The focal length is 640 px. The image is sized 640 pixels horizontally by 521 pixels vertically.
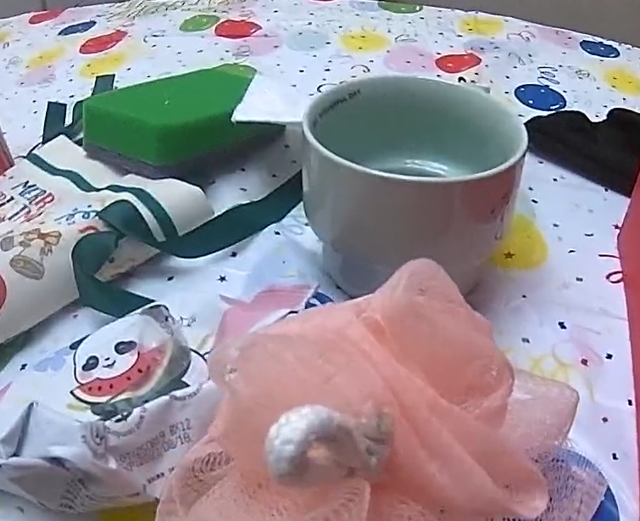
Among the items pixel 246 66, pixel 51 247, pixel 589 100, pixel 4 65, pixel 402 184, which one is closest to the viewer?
pixel 402 184

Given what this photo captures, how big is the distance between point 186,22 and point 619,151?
1.235ft

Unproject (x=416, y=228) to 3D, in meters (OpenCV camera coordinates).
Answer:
(0.033, -0.011, 0.215)

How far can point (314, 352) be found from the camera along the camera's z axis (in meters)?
0.129

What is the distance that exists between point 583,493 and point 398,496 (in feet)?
0.288

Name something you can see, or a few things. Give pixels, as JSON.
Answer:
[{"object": "pink mesh pouf", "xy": [359, 447]}]

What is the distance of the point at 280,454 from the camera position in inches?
4.42

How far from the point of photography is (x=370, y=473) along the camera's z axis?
0.402ft

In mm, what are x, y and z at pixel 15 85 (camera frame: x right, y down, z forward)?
(-251, -157, 474)

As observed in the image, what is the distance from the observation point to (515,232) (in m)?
0.297

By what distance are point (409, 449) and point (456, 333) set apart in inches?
1.04

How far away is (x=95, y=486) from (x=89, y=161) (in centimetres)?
20.5

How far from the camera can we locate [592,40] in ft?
1.713

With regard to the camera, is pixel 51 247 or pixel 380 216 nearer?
pixel 380 216

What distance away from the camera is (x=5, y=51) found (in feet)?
1.806

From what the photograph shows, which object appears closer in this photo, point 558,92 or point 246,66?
point 558,92

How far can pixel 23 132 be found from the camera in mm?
403

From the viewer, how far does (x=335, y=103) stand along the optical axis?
0.253 m
